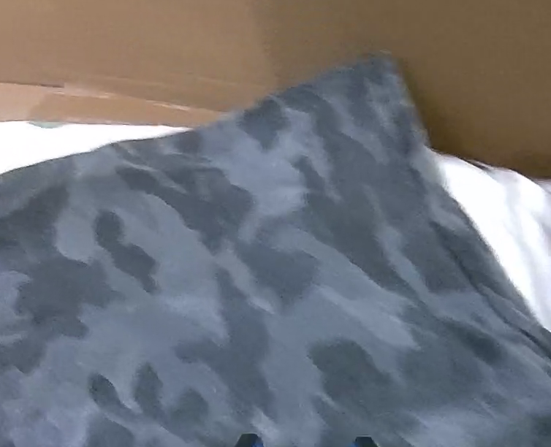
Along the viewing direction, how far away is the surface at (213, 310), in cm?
20.6 centimeters

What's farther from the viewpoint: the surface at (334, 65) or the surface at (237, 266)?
the surface at (334, 65)

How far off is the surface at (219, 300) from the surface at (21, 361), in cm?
8.2 centimeters

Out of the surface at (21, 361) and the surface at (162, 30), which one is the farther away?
the surface at (162, 30)

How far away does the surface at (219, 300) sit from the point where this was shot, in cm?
20.9 centimeters

